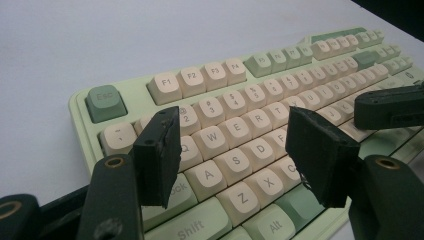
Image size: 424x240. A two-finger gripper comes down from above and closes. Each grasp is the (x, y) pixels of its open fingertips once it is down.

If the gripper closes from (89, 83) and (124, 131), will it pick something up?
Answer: No

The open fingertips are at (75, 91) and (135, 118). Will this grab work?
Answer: No

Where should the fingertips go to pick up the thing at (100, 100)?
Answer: [[67, 115], [139, 97]]

